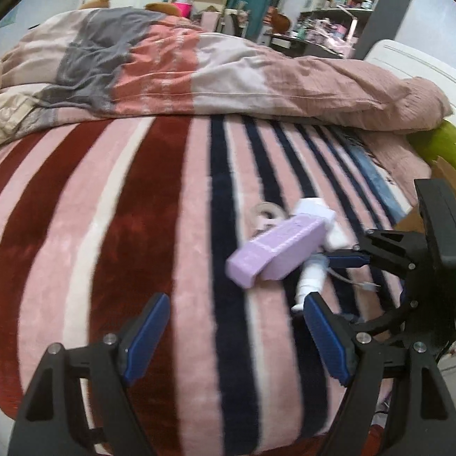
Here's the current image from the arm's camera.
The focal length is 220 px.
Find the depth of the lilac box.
~7.4 inches.

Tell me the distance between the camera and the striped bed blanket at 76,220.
~7.2 inches.

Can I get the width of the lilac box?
~1.8 inches.

